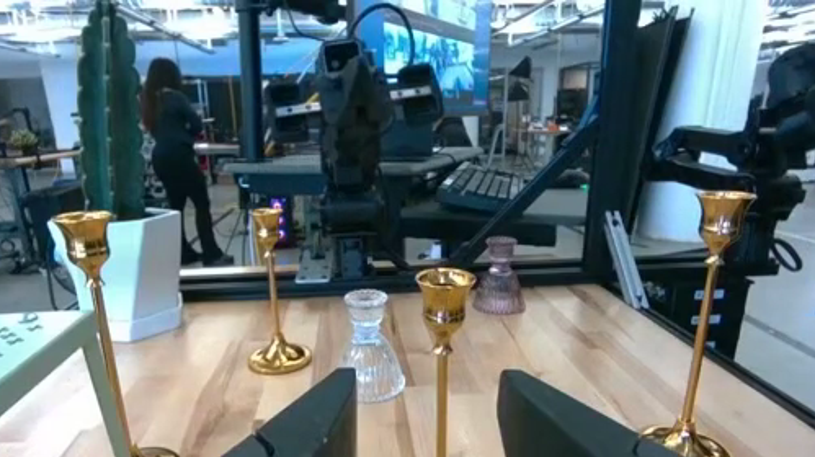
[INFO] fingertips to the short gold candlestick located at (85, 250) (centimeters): 27
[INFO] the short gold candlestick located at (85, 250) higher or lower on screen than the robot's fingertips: higher
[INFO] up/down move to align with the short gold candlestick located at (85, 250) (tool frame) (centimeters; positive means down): 2
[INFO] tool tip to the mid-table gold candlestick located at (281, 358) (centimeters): 43
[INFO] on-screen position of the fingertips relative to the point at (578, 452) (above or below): above
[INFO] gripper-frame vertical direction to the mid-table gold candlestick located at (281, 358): down
